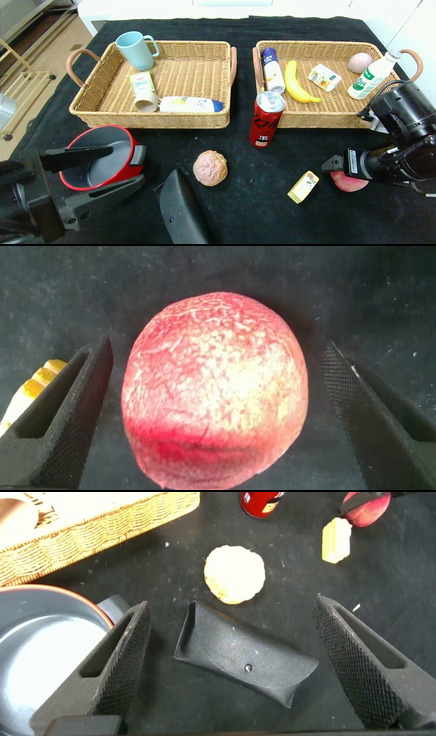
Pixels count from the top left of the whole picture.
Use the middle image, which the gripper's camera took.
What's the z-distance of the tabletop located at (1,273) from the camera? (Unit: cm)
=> Around 11.4 centimeters.
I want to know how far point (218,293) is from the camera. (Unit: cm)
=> Around 10.6 centimeters.
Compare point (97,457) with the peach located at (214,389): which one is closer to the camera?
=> The peach located at (214,389).
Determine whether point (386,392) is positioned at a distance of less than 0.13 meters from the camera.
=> Yes.
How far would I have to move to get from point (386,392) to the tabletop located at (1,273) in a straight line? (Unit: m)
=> Around 0.156 meters.
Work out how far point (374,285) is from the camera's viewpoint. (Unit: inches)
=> Around 4.7 inches.
